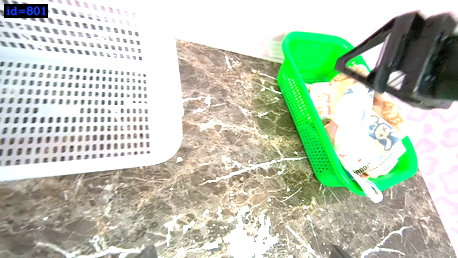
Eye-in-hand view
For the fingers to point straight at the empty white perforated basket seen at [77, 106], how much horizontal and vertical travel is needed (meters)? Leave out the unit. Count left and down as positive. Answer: (0.266, -0.023)
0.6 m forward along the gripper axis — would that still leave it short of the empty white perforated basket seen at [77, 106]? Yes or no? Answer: No.
